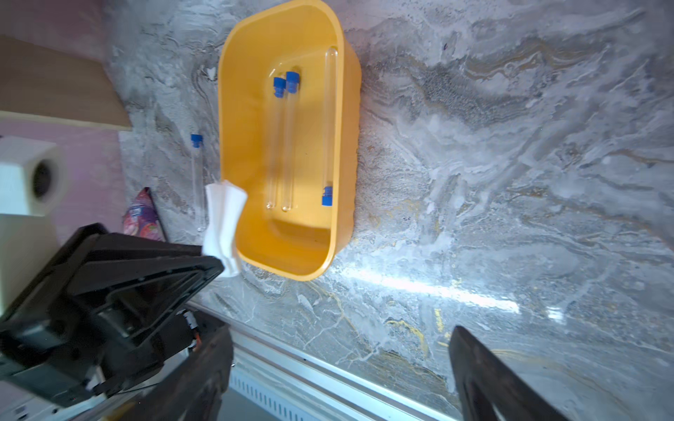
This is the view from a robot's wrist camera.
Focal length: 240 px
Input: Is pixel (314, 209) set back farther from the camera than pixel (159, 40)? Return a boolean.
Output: false
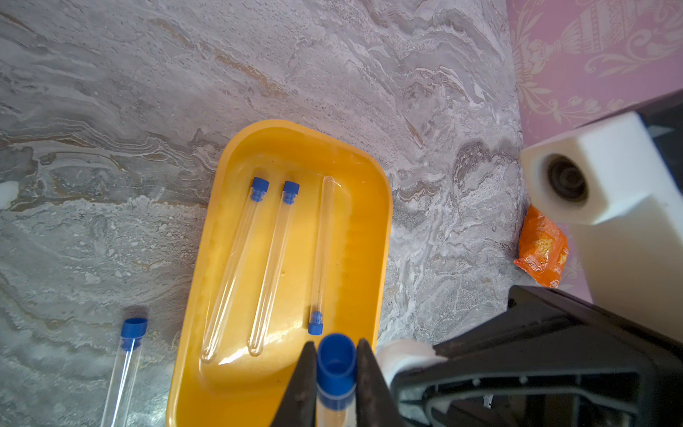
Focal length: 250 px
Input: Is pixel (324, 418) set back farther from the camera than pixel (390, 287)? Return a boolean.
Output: false
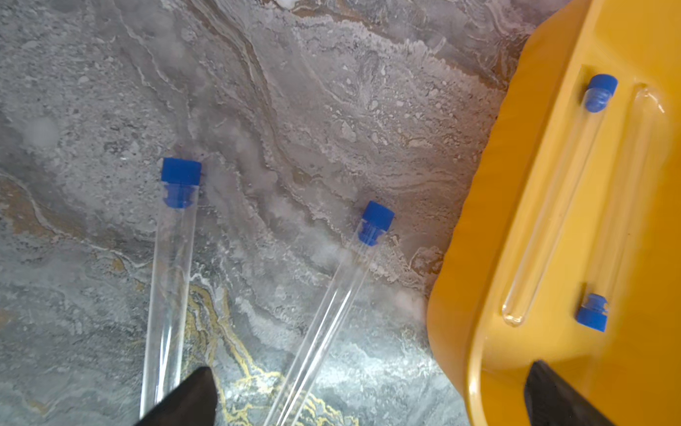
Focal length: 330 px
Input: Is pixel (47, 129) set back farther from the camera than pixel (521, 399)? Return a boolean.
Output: false
